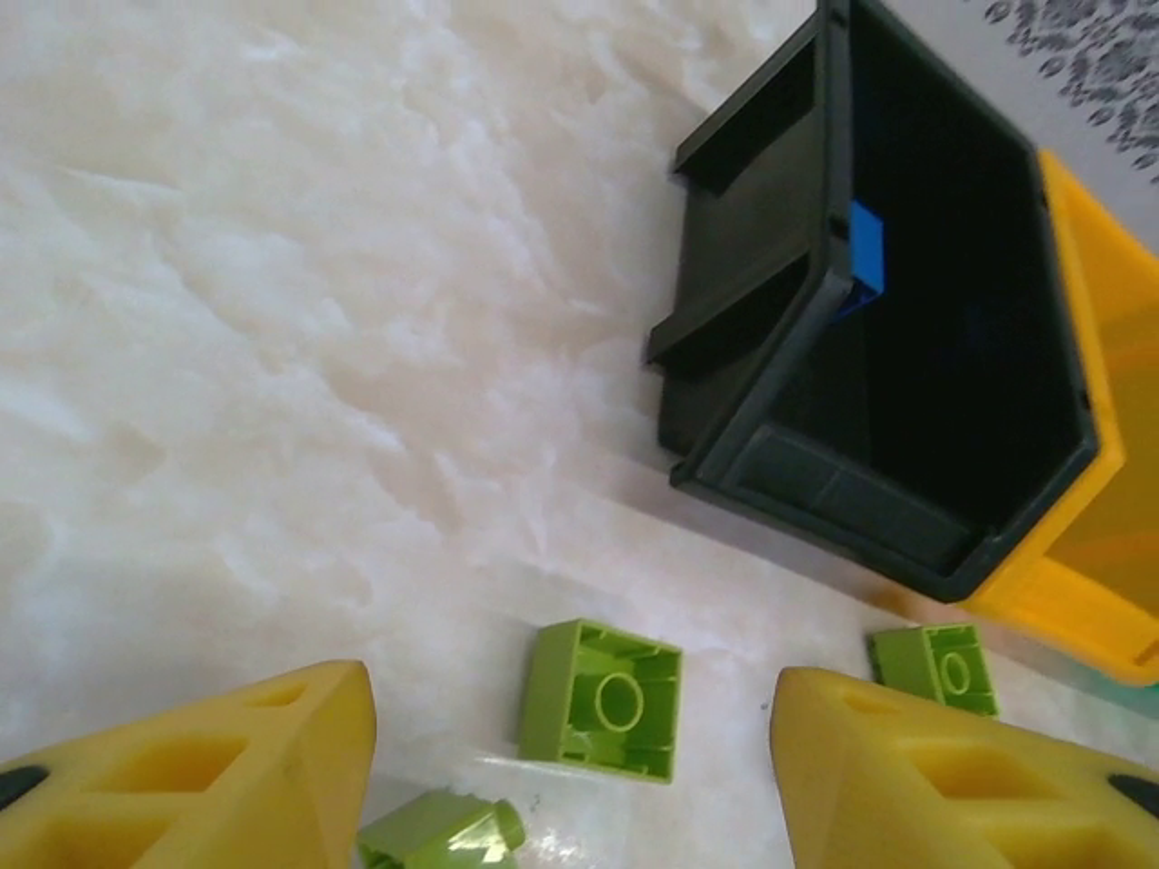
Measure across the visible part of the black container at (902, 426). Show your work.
Actual size ≈ 18.0 cm
Edge pixels: (677, 152), (1053, 501)
Apparent size = √((1053 − 677)² + (501 − 152)²) = 513 px
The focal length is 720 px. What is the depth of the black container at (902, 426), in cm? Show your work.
Depth = focal length × actual size / apparent size = 720 × 18.0 / 513 = 25.3 cm
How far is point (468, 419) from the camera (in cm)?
19.6
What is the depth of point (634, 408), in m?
0.230
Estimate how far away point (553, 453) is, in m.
0.207
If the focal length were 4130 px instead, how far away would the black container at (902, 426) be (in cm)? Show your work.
Depth = focal length × actual size / apparent size = 4130 × 18.0 / 513 = 144.9 cm
